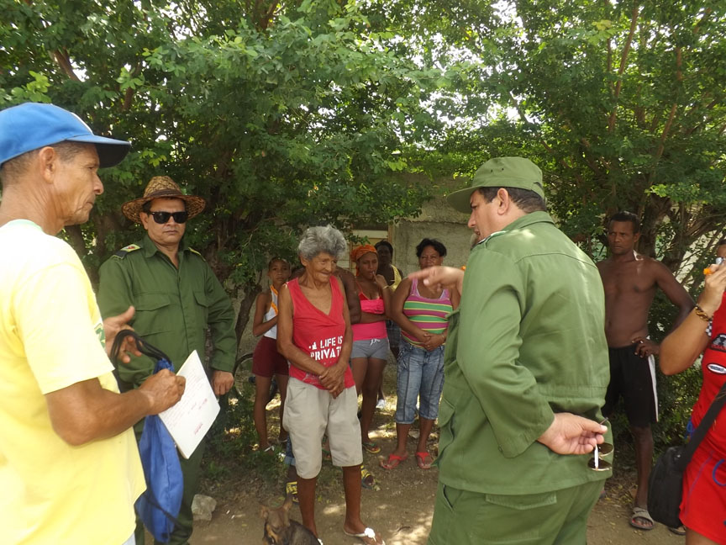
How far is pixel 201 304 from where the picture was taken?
10.2ft

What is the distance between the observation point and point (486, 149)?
4859mm

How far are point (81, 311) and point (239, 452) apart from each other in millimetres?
3501

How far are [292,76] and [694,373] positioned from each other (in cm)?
439

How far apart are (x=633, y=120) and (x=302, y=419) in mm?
4003

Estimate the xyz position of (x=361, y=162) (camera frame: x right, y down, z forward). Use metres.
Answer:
(-0.01, -0.92, 4.02)

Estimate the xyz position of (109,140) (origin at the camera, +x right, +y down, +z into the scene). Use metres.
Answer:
(-0.83, -0.43, 1.57)

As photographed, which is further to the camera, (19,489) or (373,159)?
(373,159)

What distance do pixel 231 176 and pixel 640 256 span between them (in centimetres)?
357

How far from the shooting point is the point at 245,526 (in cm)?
360

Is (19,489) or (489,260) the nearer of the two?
(19,489)

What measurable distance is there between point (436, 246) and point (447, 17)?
2190 millimetres

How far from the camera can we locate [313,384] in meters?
3.22

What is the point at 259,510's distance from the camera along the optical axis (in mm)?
3805

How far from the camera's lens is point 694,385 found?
446 cm

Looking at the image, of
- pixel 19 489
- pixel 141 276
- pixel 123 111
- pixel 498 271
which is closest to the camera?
pixel 19 489

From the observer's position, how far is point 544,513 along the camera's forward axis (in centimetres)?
174

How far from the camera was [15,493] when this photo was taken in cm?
131

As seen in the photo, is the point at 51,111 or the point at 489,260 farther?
the point at 489,260

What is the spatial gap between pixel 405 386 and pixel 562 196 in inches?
104

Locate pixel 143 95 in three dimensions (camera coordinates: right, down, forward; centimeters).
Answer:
(-158, -127, 345)

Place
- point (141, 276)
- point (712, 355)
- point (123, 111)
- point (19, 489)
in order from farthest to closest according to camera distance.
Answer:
point (123, 111) → point (141, 276) → point (712, 355) → point (19, 489)

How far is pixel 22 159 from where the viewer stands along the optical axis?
141 cm
